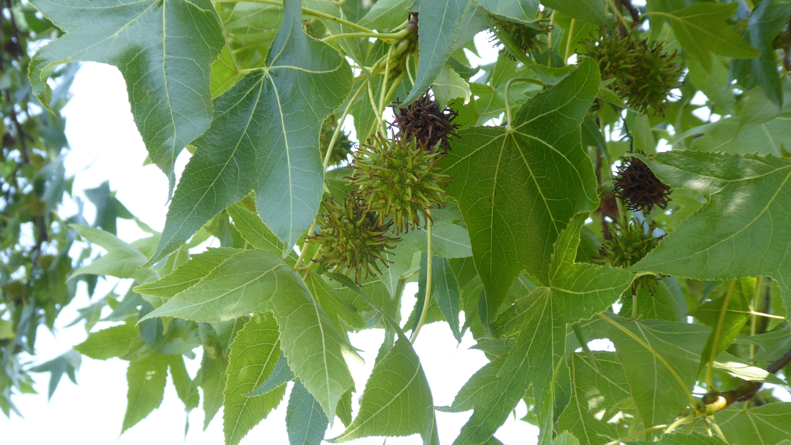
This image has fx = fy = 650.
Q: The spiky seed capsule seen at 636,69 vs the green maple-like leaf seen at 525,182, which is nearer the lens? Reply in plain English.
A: Between the green maple-like leaf seen at 525,182 and the spiky seed capsule seen at 636,69, the nearer to the camera turns out to be the green maple-like leaf.
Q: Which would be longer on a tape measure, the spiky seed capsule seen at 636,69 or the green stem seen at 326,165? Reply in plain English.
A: In the comparison of the spiky seed capsule seen at 636,69 and the green stem seen at 326,165, the larger is the green stem.
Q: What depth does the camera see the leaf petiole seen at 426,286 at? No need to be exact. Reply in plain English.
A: From the viewpoint of this photo, the leaf petiole seen at 426,286 is 237 millimeters away.
